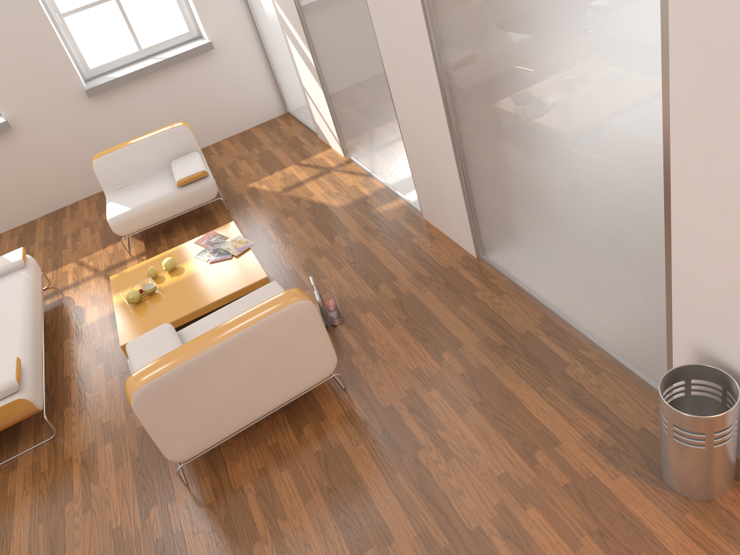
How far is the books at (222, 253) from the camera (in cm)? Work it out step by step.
Edges: (209, 261), (232, 255)
Physical span ~ 16.6 cm
Span in the image = sqrt((232 - 209)**2 + (261 - 255)**2) = 24 px
Focal length ~ 640 px
Depth = focal length * physical span / span in the image = 640 * 16.6 / 24 = 442.7 cm
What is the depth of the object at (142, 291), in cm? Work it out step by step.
Edges: (125, 301), (155, 282)
Physical span ~ 24.3 cm
Span in the image = sqrt((155 - 125)**2 + (301 - 282)**2) = 36 px
Depth = focal length * physical span / span in the image = 640 * 24.3 / 36 = 432.0 cm
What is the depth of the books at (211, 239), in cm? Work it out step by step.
Edges: (194, 242), (228, 237)
Physical span ~ 25.2 cm
Span in the image = sqrt((228 - 194)**2 + (242 - 237)**2) = 34 px
Depth = focal length * physical span / span in the image = 640 * 25.2 / 34 = 474.4 cm
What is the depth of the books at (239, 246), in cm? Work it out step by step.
Edges: (220, 246), (254, 243)
Physical span ~ 24.3 cm
Span in the image = sqrt((254 - 220)**2 + (246 - 243)**2) = 34 px
Depth = focal length * physical span / span in the image = 640 * 24.3 / 34 = 457.4 cm
